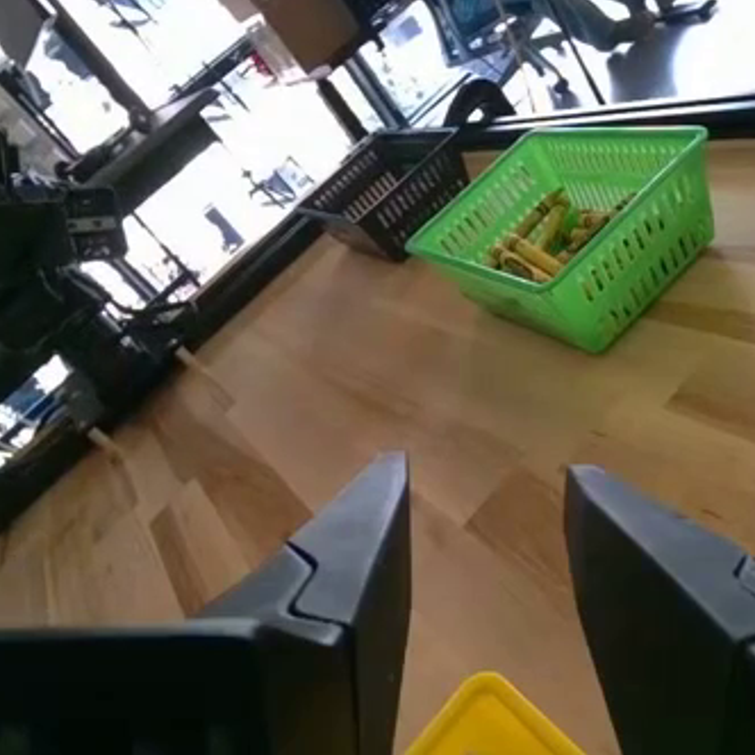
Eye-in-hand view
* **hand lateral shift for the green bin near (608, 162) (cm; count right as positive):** +8.3
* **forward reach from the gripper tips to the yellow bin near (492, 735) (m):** 0.044
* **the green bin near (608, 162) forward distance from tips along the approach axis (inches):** 12.7
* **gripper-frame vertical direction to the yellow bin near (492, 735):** down
